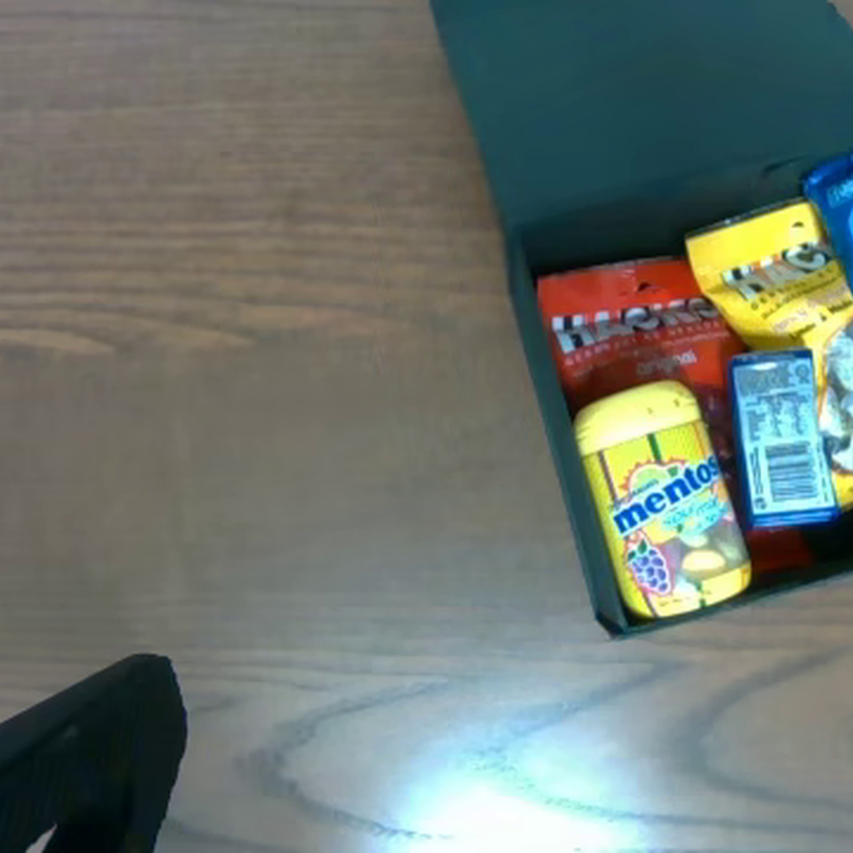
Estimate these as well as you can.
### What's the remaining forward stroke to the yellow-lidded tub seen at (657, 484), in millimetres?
Roughly 196 millimetres

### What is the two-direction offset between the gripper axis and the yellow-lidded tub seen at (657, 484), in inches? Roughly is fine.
Right by 2 inches; down by 3 inches

